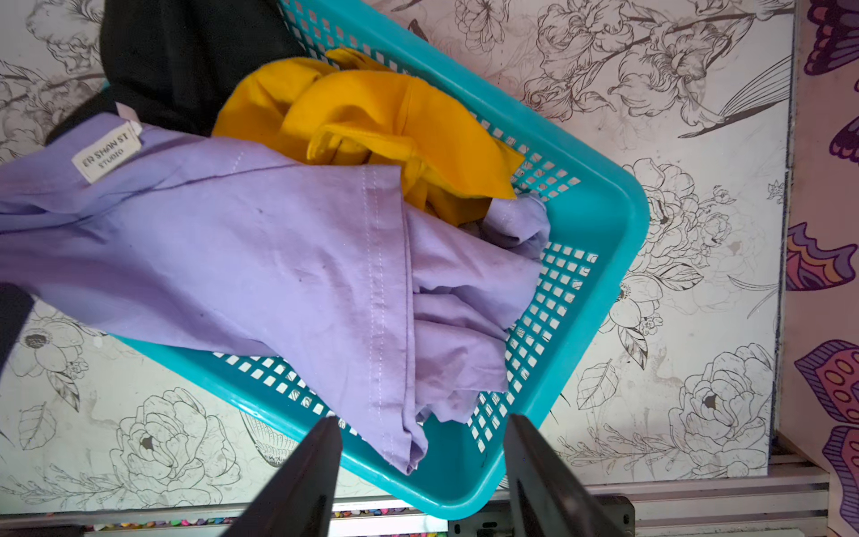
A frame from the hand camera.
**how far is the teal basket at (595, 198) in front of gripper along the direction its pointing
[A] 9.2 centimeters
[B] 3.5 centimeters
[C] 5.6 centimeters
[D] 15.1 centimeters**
D

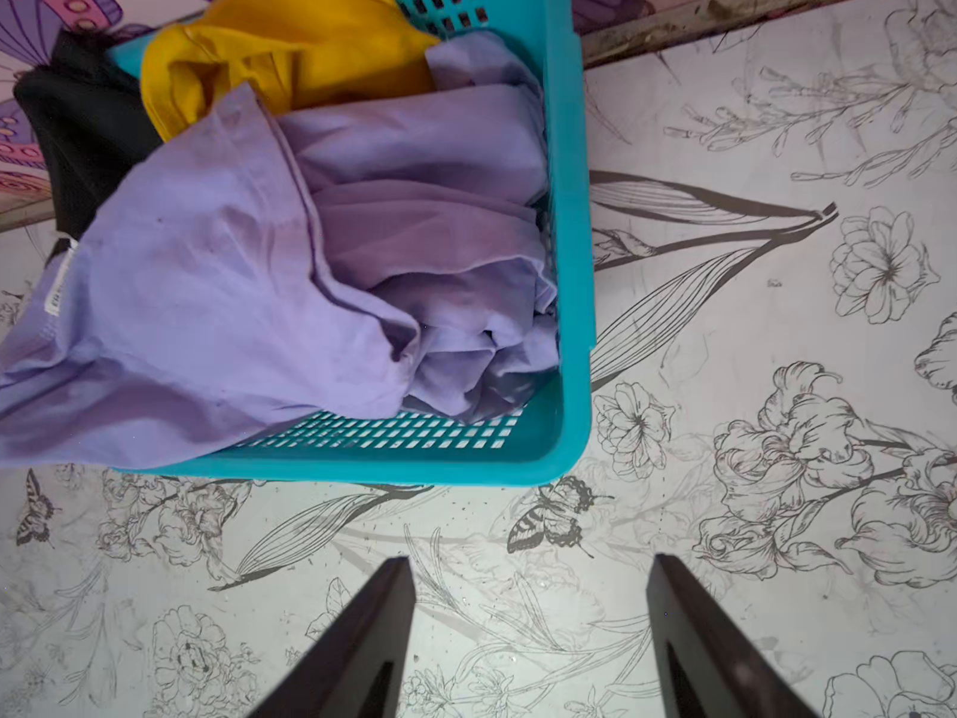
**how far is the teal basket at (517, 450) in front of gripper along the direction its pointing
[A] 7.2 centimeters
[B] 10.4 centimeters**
B

